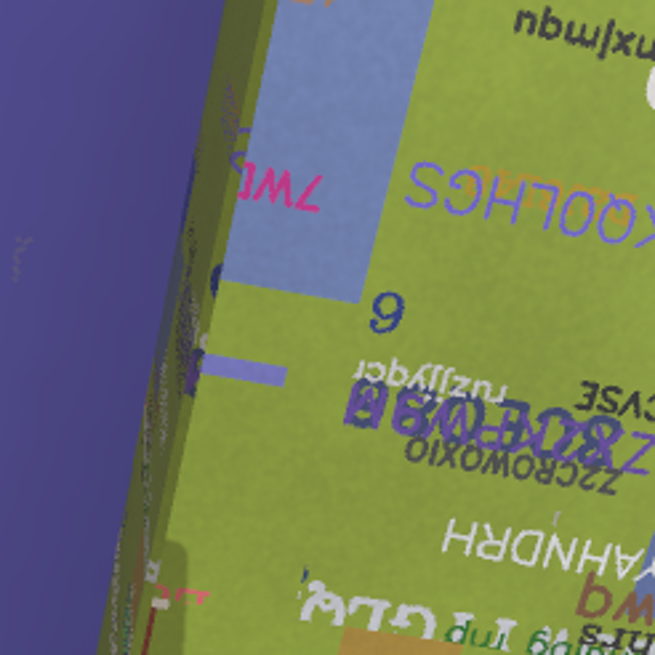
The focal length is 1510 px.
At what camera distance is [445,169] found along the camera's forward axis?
0.352 ft

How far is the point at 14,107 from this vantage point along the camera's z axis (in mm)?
142

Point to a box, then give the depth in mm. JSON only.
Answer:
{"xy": [525, 515], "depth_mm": 118}

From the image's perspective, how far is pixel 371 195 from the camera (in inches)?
4.23

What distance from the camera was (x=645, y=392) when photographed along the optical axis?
11.5cm

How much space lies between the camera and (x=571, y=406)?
0.377 feet

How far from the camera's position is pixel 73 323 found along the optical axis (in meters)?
0.150

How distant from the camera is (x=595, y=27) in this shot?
0.344 ft

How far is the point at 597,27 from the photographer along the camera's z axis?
0.105 m
